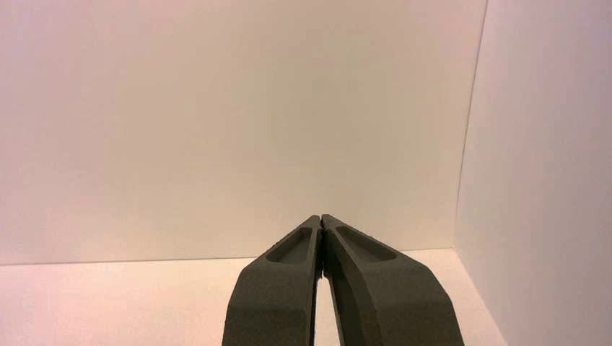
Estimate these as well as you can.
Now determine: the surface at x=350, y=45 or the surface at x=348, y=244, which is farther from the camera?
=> The surface at x=350, y=45
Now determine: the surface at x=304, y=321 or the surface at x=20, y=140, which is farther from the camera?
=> The surface at x=20, y=140
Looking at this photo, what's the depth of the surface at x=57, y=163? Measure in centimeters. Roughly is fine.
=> 52cm
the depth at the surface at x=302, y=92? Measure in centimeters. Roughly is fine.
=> 47cm
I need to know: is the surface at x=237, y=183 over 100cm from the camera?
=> No
